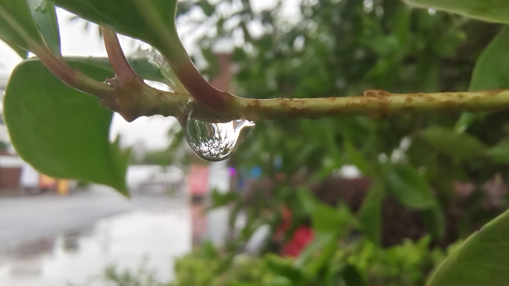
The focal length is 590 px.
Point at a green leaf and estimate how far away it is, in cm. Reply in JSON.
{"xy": [62, 126], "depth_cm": 5.1}
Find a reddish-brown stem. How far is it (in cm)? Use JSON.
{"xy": [117, 57], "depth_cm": 4.3}
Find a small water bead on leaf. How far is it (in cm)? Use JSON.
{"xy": [215, 137], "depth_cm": 4.4}
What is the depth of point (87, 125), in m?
0.052
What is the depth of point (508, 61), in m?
0.052
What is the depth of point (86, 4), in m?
0.039
